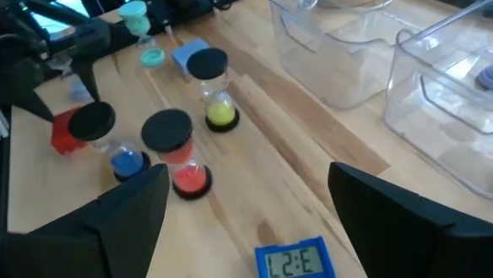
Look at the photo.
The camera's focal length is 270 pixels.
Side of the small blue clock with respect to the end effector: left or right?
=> right
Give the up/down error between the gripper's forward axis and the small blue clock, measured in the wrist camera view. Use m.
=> down: 0.137 meters
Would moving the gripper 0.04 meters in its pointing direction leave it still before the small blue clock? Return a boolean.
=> true
